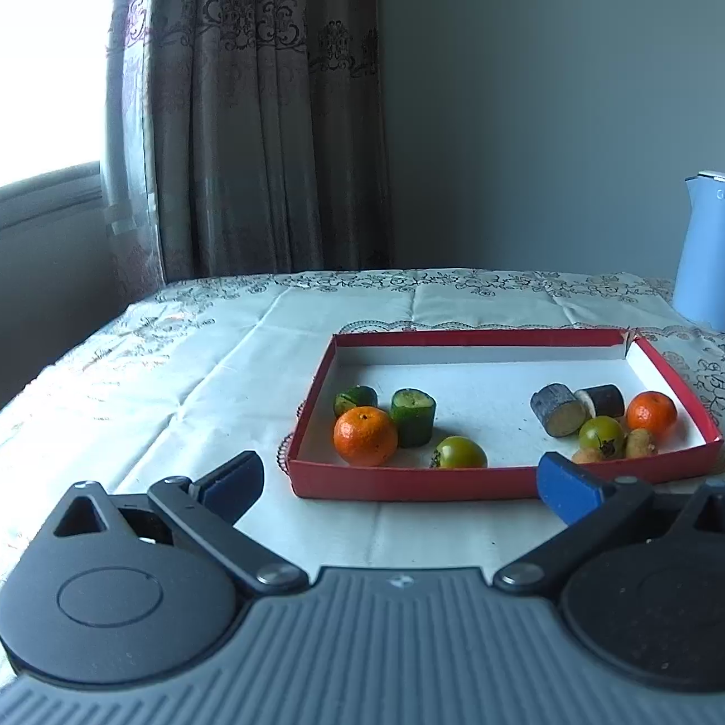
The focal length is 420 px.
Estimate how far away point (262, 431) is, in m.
0.329
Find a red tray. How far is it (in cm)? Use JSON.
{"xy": [482, 376], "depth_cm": 39.6}
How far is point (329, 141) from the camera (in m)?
1.152
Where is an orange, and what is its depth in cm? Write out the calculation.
Position in the image: (364, 434)
Endpoints: (333, 436), (397, 436)
Apparent span = 397 − 333 = 64 px
True span ≈ 4.4 cm
Depth = focal length × true span ÷ apparent span = 420 × 4.4 ÷ 64 = 28.9 cm
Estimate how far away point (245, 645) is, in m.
0.043
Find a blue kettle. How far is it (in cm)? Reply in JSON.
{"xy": [720, 290], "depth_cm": 47.5}
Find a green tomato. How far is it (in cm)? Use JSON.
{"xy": [603, 434], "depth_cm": 27.0}
